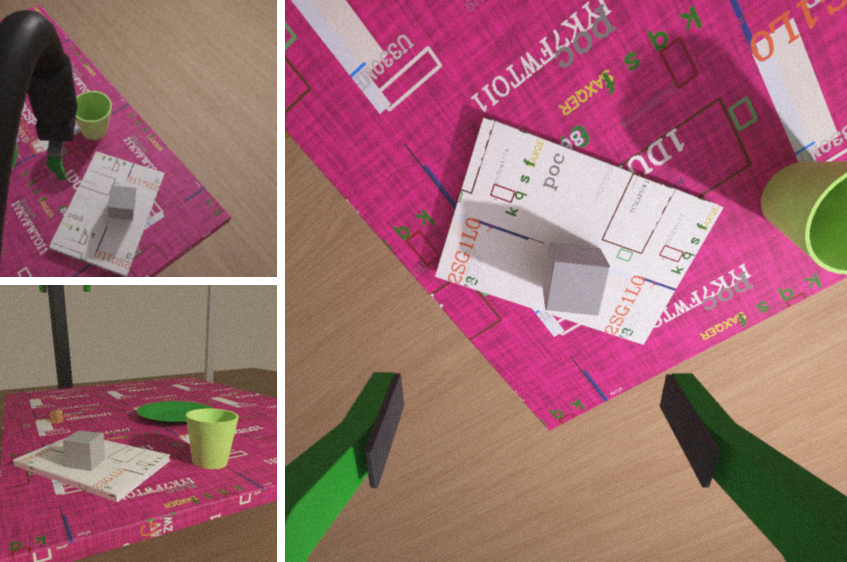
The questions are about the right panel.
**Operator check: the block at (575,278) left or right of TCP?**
Right.

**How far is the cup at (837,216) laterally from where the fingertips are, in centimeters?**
Right 29.9 cm.

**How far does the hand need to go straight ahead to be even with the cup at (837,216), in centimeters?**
Approximately 26.4 cm.

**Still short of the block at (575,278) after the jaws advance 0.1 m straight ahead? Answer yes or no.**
Yes.

